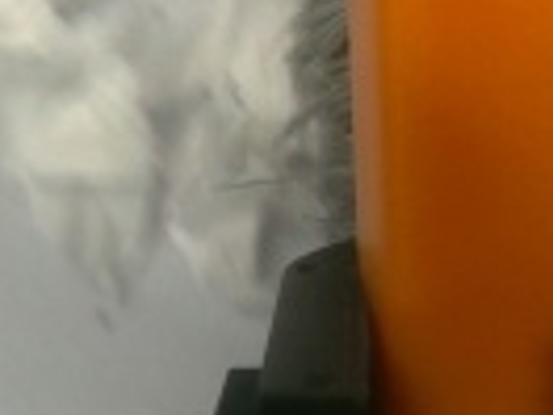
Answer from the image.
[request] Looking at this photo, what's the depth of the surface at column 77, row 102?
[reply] The surface at column 77, row 102 is at a depth of 17.8 centimetres.
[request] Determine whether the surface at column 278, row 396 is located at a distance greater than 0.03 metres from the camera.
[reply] yes
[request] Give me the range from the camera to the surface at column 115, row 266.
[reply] Measured from the camera, the surface at column 115, row 266 is 17.5 centimetres away.
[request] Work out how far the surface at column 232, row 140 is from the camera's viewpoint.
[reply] From the viewpoint of this photo, the surface at column 232, row 140 is 16.7 centimetres away.
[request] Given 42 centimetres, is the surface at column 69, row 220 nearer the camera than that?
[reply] yes
